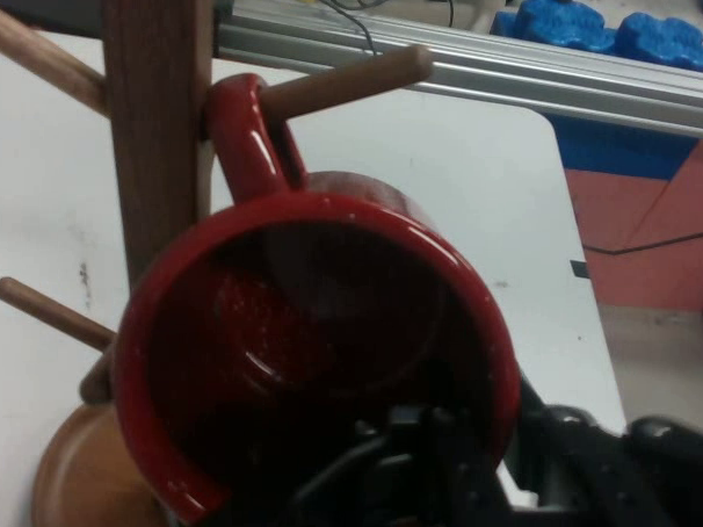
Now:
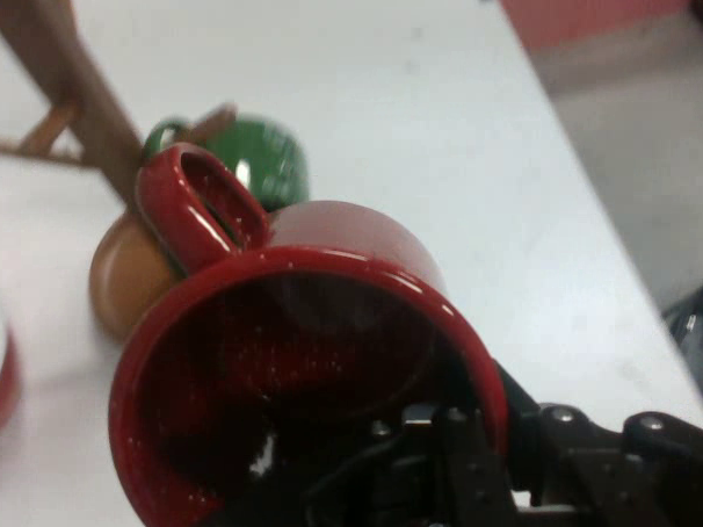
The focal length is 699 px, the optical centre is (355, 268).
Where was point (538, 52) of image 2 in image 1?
hidden
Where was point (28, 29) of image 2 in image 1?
[162, 221]
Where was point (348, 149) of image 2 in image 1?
hidden
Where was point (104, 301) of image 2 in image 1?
[53, 491]
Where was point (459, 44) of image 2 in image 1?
[541, 319]
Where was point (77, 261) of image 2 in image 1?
[37, 416]
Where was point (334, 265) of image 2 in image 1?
moved
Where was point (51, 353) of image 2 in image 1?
out of view
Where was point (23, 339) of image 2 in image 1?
out of view
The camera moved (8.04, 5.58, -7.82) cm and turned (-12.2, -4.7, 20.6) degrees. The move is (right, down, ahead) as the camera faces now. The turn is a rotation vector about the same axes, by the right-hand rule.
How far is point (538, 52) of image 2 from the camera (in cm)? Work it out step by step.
Match in image 1: hidden, so can't triangulate
Depth by eye: about 135.0 cm
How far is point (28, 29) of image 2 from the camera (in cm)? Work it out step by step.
Match in image 1: (162, 221)
Lens distortion: small
With the camera's turn undone = (162, 221) rotated by (12.2, 4.7, -20.6) degrees = (186, 135)
Disparity in x = 186 - 28 = 158 px
Pixels from centre = 186 - 355 = -169 px
Depth = (focal length * move right - pixels from centre * move ahead) / disparity = (699 * 8.04 - (-169) * (-7.82)) / 158 = (5619.96 - 1321.58) / 158 = 4298.38 / 158 = 27.2 cm
